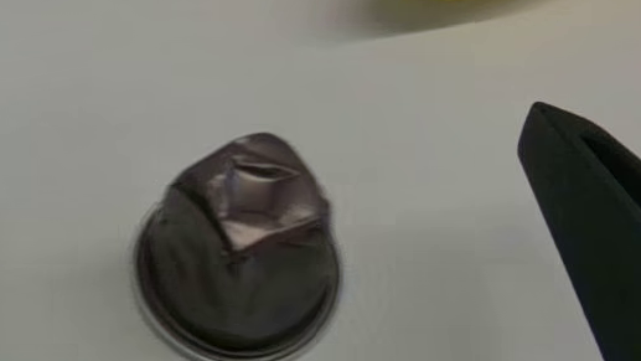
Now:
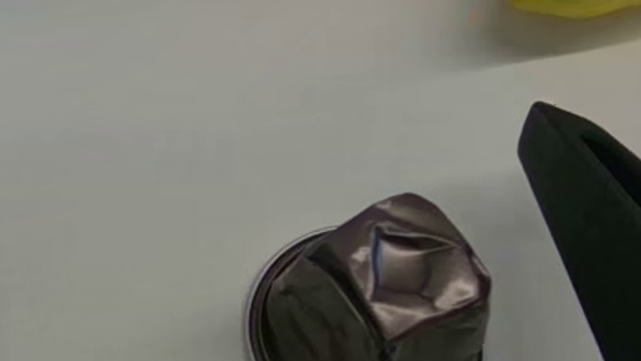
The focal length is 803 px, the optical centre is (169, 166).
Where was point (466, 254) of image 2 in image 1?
[310, 182]
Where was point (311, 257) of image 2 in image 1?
[177, 185]
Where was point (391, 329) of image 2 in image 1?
[238, 242]
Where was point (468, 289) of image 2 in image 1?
[308, 210]
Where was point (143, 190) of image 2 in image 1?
[51, 146]
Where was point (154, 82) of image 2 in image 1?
[66, 52]
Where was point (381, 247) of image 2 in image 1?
[235, 175]
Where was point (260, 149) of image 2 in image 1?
[159, 111]
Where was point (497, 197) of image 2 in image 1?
[368, 154]
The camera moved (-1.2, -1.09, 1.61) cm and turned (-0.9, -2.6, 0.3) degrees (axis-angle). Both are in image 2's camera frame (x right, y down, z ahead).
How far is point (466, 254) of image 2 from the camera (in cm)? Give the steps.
In image 1: (310, 182)
Lens distortion: small
Corrected for the turn = (310, 182) rotated by (0.9, 2.6, -0.3) degrees = (348, 169)
Disparity in x = 348 - 466 = -118 px
Pixels from centre = 348 - 169 = 179 px
Depth = (focal length · move right - pixels from centre · move ahead) / disparity = (803 · (-1.2) - 179 · 1.61) / (-118) = (-963.6 - 288.19) / (-118) = -1251.79 / (-118) = 10.6 cm
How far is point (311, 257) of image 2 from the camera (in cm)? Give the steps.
In image 1: (177, 185)
Lens distortion: small
Corrected for the turn = (177, 185) rotated by (0.9, 2.6, -0.3) degrees = (214, 172)
Disparity in x = 214 - 311 = -97 px
Pixels from centre = 214 - 169 = 45 px
Depth = (focal length · move right - pixels from centre · move ahead) / disparity = (803 · (-1.2) - 45 · 1.61) / (-97) = (-963.6 - 72.45) / (-97) = -1036.05 / (-97) = 10.7 cm
